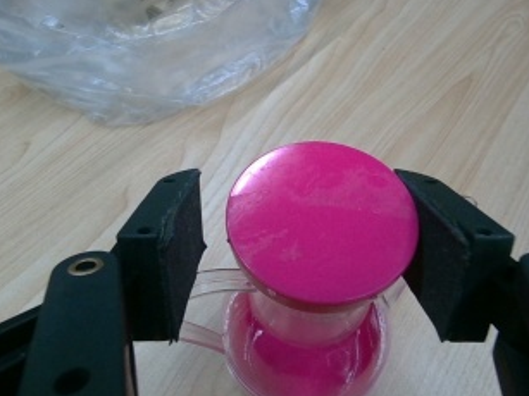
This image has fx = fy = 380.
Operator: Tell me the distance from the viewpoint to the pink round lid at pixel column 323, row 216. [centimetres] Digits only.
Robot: 8.6
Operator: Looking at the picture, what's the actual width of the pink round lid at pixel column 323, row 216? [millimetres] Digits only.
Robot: 44
